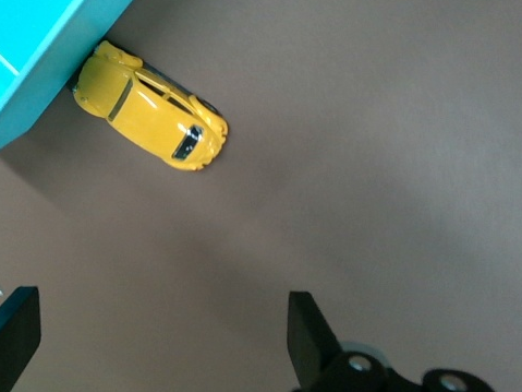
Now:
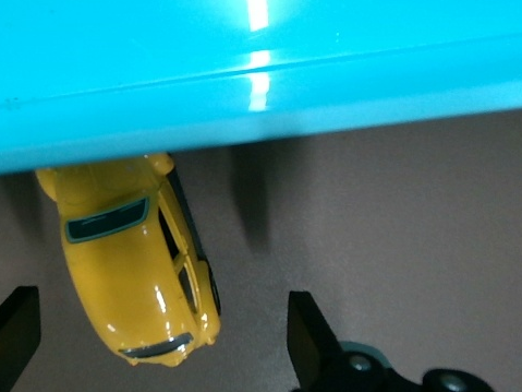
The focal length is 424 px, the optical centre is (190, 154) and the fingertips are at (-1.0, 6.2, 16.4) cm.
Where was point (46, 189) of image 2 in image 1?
[91, 113]
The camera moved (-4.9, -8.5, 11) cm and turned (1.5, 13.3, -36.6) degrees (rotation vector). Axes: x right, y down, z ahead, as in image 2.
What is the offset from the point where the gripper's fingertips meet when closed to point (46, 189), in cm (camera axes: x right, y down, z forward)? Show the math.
In image 1: (91, 113)
Lens distortion: small
Without the rotation = (91, 113) rotated by (-1.5, -13.3, 36.6) degrees = (32, 35)
Shift in y = 35 - 189 = -154 px
Pixels from centre = 35 - 154 = -119 px
Depth = (focal length × move down - pixels from centre × move ahead) / shift = (424 × (-8.5) - (-119) × 11) / (-154) = (-3604 - (-1309)) / (-154) = -2295 / (-154) = 14.9 cm
Right of the camera = (x - centre x) × depth / focal length = (46 - 190) × 14.9 / 424 = -5.1 cm
Down from the camera = (y - centre y) × depth / focal length = (189 - 154) × 14.9 / 424 = 1.2 cm
From the fingertips = (right, down, depth) - fingertips = (-5.1, 1.2, 14.9) - (-1.0, 6.2, 16.4) = (-4.1, -5.0, -1.5) cm
Would the fingertips close on that exact spot? no
